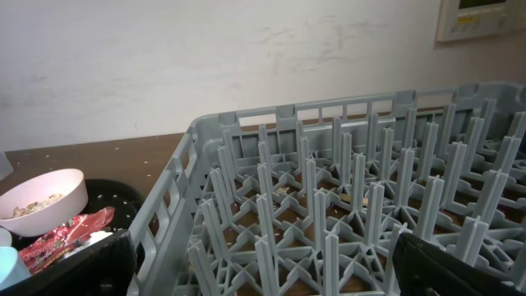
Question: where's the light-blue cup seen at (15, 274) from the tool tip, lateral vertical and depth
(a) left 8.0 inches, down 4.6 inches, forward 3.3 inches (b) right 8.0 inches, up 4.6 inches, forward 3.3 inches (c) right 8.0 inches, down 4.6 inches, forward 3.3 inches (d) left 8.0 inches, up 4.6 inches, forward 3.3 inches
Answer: (a)

